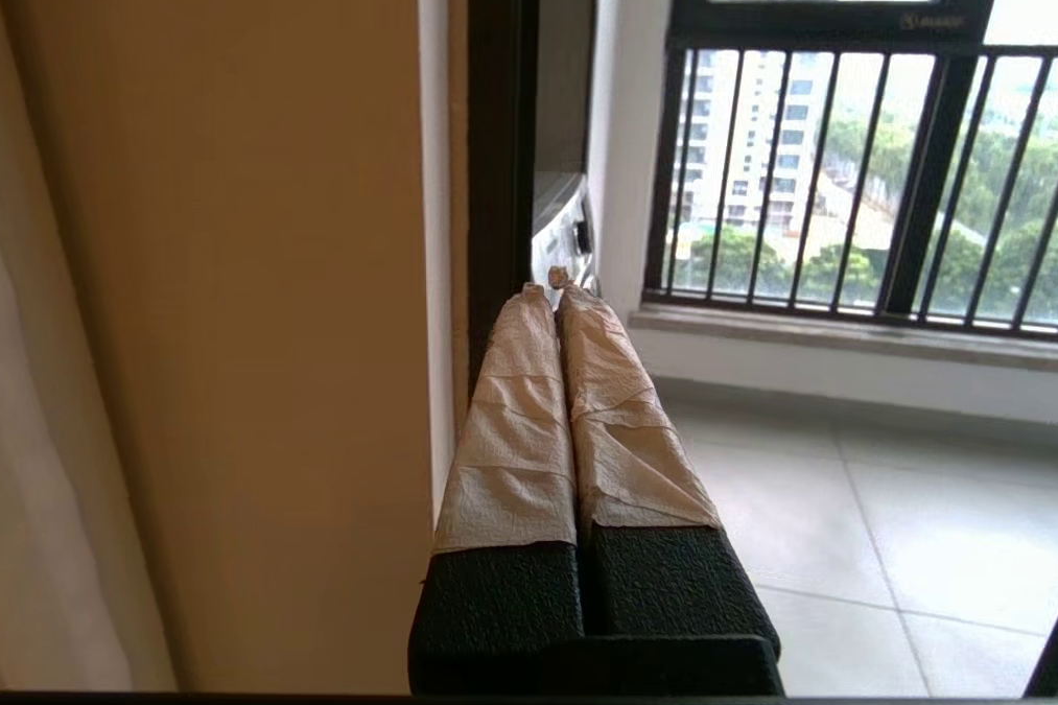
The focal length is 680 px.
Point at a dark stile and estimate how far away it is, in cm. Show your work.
Location: (1042, 73)
Opposite edges: (967, 324), (1047, 59)
Size in pixels = √((1047 − 967)² + (324 − 59)²) = 277 px
Physical size ≈ 85.9 cm
Depth = focal length × physical size / size in pixels = 680 × 85.9 / 277 = 210.9 cm
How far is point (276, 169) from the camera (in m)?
0.460
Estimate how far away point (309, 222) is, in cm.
47.0
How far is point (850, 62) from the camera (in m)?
2.131
